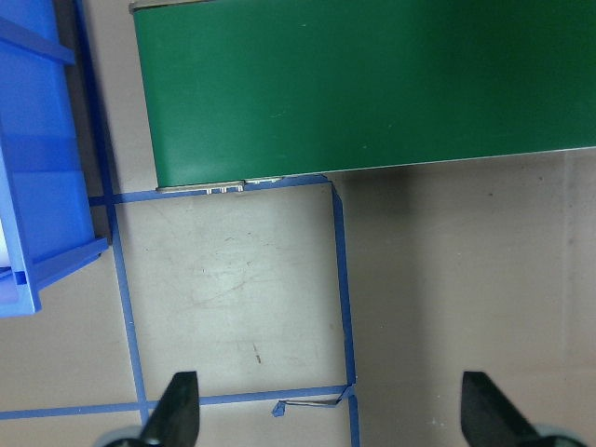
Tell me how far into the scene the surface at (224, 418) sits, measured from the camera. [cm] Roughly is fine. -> 49 centimetres
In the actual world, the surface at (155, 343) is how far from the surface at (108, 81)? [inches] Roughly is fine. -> 11 inches
